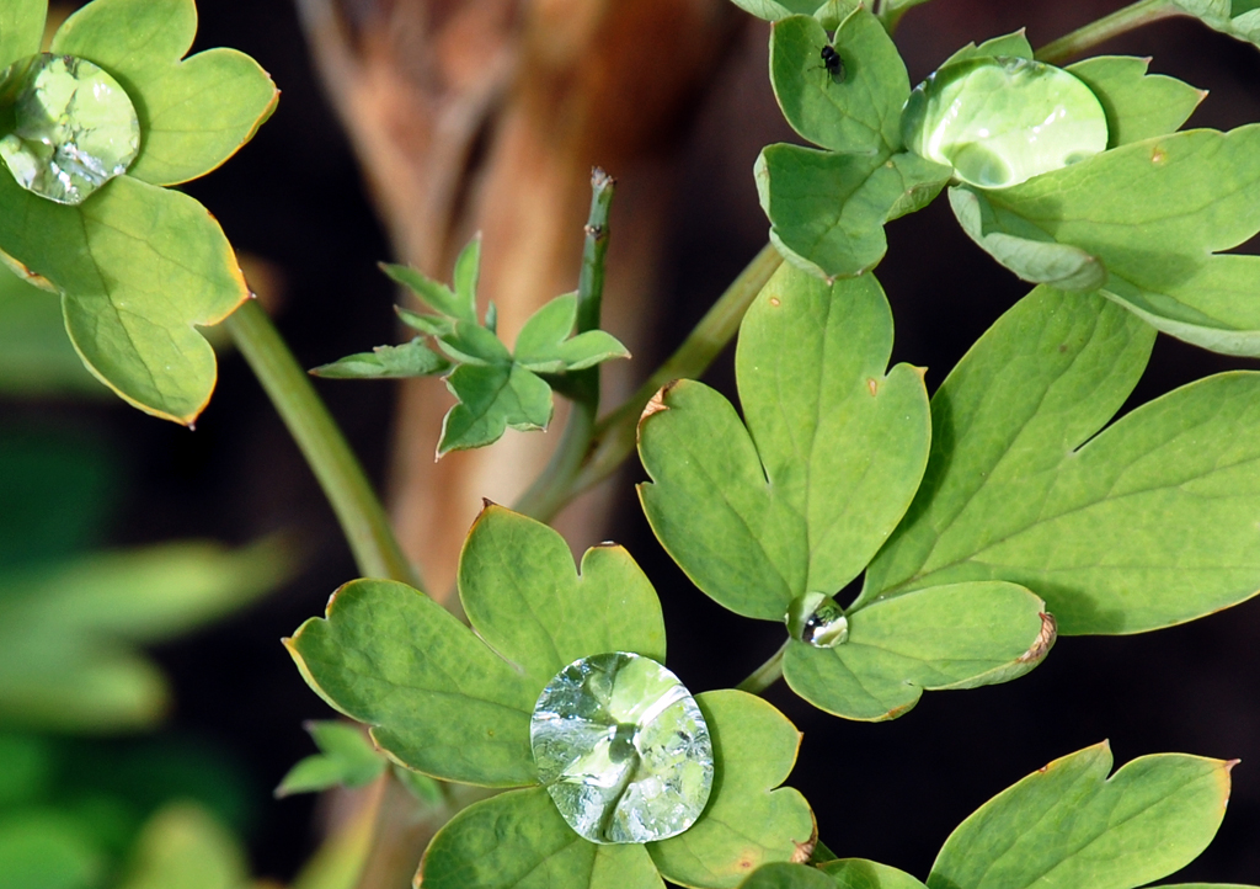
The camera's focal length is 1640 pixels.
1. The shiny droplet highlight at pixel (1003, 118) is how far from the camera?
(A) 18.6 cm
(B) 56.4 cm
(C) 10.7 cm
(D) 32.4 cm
(C) 10.7 cm
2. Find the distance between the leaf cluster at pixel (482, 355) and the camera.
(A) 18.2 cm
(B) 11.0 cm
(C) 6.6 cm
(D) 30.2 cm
(B) 11.0 cm
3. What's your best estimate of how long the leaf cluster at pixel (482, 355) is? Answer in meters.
0.021 m.
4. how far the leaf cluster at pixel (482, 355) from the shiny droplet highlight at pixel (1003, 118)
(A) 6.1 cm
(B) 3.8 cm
(B) 3.8 cm
